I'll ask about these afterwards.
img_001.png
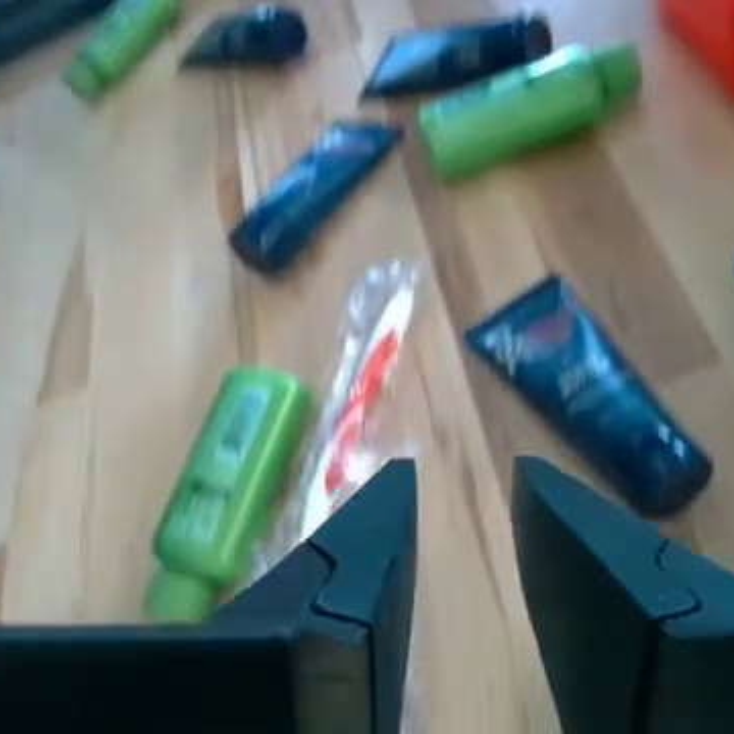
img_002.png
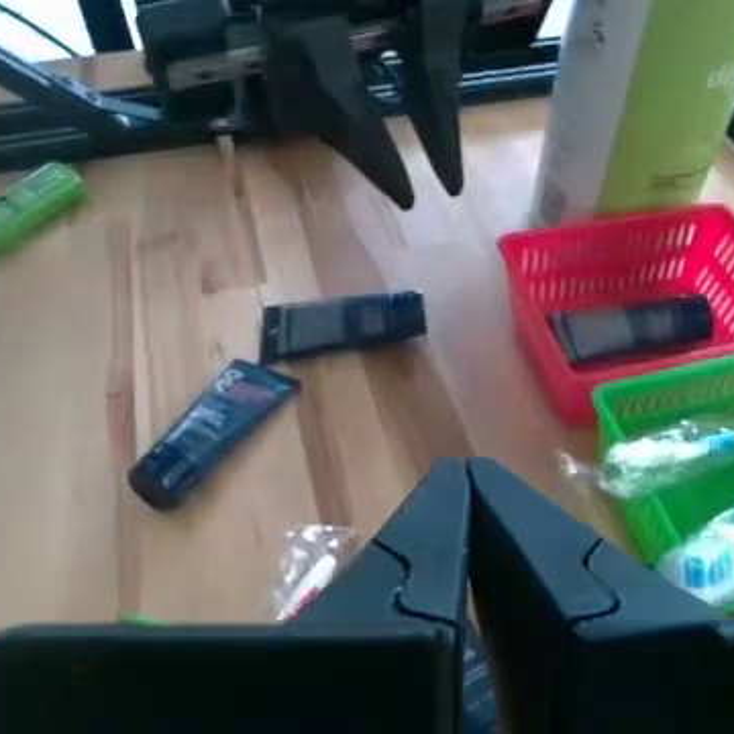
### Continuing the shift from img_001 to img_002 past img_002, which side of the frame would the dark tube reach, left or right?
left

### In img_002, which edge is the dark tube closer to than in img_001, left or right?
left

